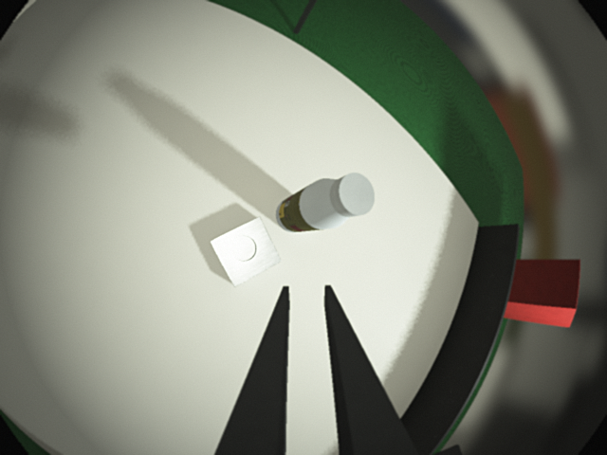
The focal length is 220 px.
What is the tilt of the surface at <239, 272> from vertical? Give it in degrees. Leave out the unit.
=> 90
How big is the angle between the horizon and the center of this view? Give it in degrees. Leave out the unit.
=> 68
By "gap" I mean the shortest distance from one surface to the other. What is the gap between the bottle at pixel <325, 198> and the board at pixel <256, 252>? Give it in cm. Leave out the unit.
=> 1.9
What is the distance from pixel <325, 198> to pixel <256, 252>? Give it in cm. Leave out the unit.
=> 11.6
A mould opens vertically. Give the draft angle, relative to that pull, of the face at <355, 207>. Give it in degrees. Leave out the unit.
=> 90
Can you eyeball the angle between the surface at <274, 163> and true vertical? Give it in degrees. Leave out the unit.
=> 90
